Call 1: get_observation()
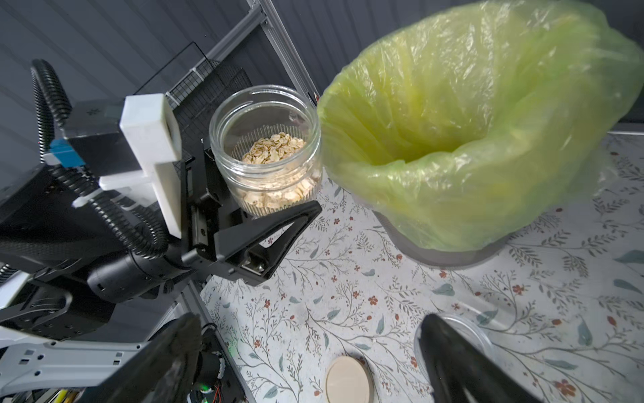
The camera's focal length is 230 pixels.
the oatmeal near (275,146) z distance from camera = 0.173 metres
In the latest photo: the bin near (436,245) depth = 0.240 metres
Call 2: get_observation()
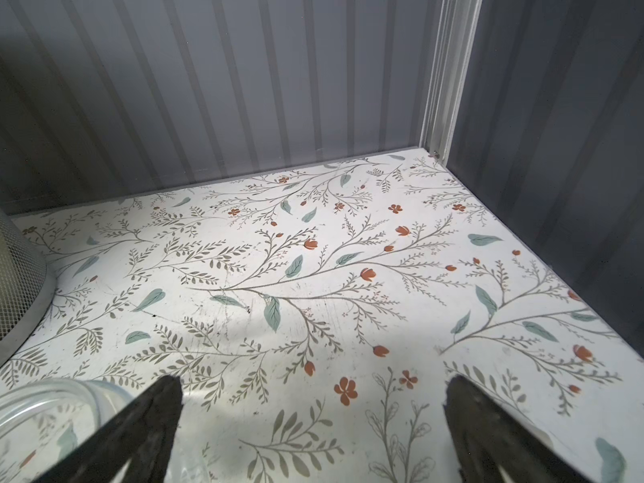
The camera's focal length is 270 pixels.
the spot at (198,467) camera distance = 0.171 metres
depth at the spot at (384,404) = 0.190 metres
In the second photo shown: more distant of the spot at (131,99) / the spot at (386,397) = the spot at (131,99)
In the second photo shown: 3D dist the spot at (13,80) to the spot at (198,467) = 0.490 metres
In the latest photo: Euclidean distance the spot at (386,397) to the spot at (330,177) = 0.299 metres
